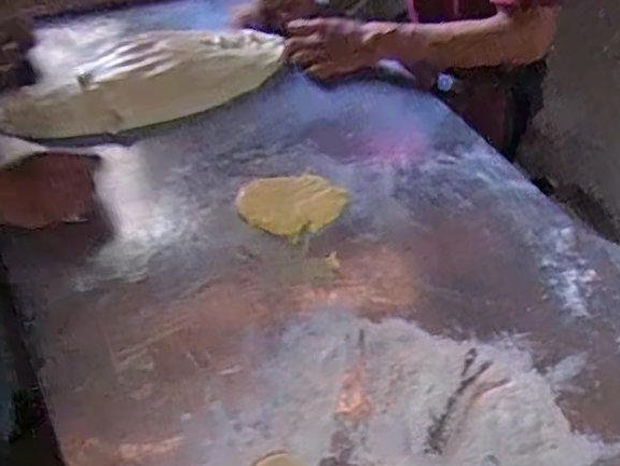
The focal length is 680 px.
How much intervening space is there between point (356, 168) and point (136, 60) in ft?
1.380

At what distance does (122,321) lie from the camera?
0.715 metres

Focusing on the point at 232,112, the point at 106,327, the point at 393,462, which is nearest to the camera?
the point at 393,462

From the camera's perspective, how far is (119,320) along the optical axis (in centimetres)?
71.6

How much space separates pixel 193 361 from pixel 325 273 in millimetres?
177

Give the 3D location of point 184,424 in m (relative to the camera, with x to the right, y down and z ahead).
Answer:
(-0.116, 0.178, 0.622)

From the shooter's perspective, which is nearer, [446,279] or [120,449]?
[120,449]

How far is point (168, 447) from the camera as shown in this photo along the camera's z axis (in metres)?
0.608

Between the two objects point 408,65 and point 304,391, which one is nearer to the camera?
point 304,391

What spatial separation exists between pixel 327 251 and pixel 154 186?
9.54 inches

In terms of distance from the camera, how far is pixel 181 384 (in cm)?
65.7

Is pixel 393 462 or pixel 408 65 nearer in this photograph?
pixel 393 462

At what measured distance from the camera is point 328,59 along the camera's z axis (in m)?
1.083

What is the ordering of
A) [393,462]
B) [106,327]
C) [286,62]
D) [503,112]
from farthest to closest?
1. [503,112]
2. [286,62]
3. [106,327]
4. [393,462]

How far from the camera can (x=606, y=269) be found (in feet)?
2.593

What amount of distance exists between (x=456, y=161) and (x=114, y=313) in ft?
1.586

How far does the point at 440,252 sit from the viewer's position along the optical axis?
2.638 ft

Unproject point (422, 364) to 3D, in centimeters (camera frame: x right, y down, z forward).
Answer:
(11.2, 13.1, 67.3)

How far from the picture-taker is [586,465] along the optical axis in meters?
0.608

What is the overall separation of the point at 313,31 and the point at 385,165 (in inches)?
11.40

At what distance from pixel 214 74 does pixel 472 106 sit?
1.468ft

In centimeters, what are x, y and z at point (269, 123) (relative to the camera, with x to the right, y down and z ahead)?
(-5.7, -15.0, 95.8)

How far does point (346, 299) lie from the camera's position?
73.1cm
